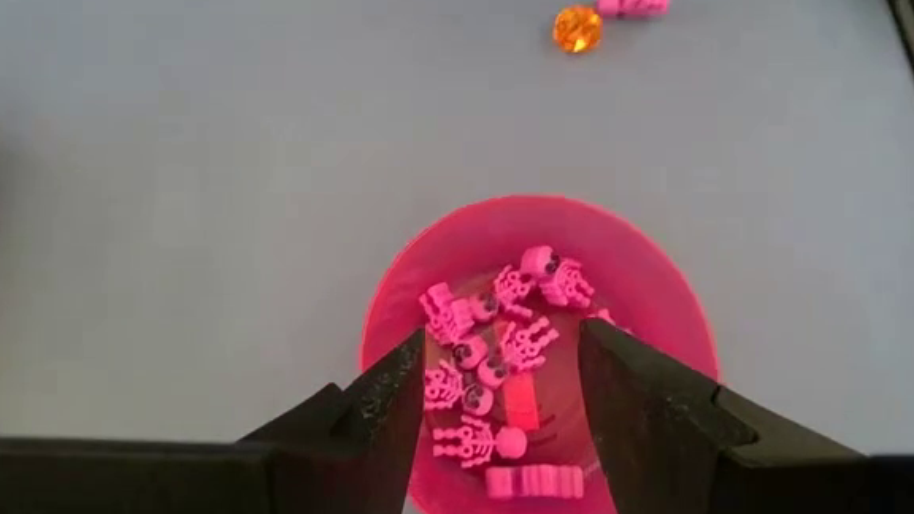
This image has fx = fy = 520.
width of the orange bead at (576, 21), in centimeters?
2.3 centimeters.
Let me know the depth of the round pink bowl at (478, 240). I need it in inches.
7.9 inches.
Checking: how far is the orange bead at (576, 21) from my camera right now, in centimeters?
25.7 centimeters.
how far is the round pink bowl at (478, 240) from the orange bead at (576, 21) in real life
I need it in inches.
5.4 inches.
